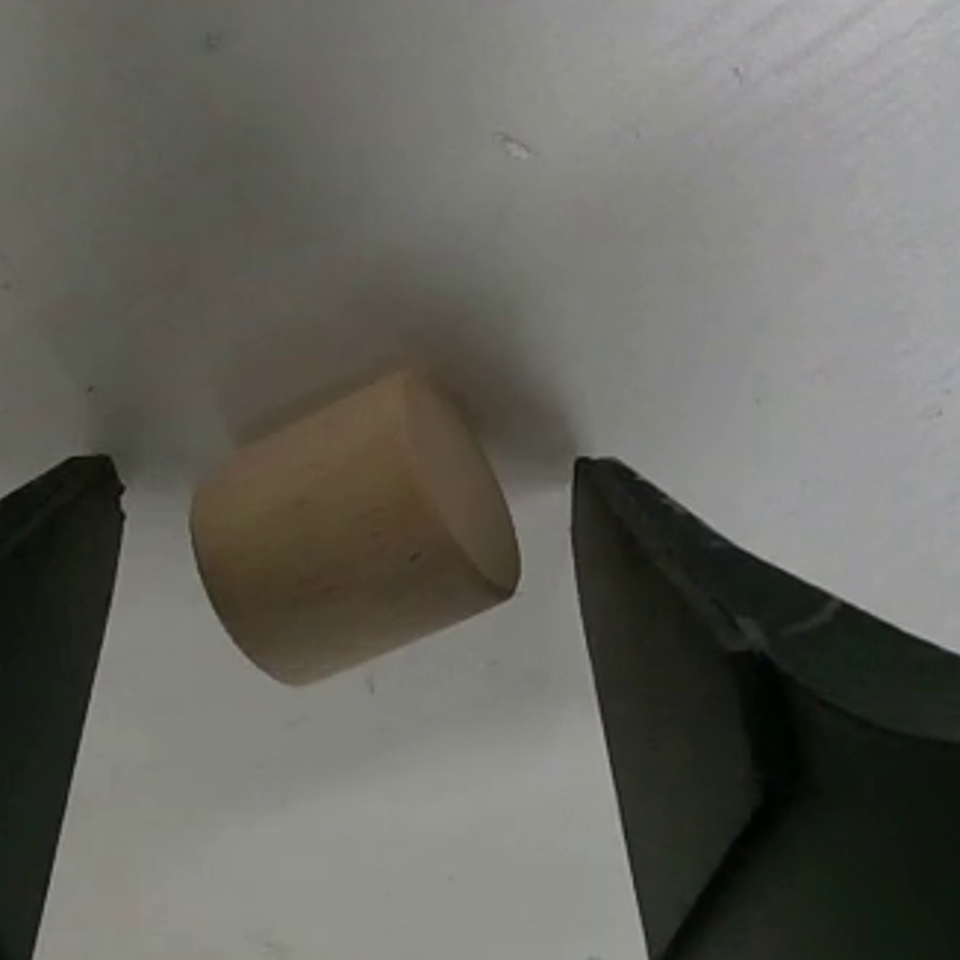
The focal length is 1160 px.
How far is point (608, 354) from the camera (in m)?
0.143
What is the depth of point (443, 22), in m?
0.118
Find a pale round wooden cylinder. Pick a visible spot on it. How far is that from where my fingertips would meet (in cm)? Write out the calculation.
Where the fingertips would meet: at (336, 481), depth ≈ 14.9 cm
Pale round wooden cylinder: at (351, 531), depth ≈ 12.4 cm
Ahead = object depth − fingertip depth = 12.4 − 14.9 = -2.5 cm
Right of the fingertips ≈ 0.3 cm
Down from the fingertips ≈ 0.3 cm
Straight-line distance = √(ahead² + right² + down²) = √((-2.5)² + 0.3² + 0.3²) = 2.5 cm
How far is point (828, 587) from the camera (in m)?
0.169
